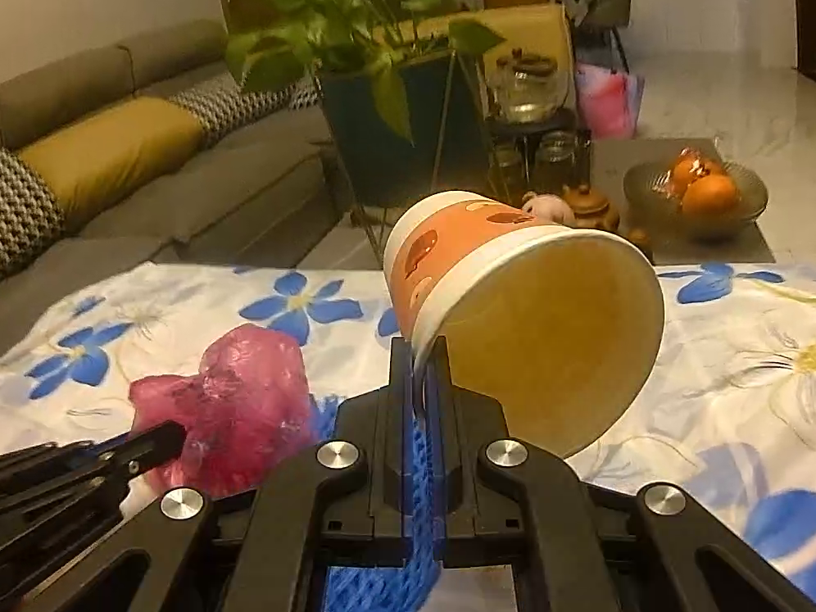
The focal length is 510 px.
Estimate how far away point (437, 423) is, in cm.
9.3
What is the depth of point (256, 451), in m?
0.200
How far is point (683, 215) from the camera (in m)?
0.615
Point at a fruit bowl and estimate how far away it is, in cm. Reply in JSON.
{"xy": [654, 209], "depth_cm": 64.4}
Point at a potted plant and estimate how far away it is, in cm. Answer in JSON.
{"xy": [399, 87], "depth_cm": 41.2}
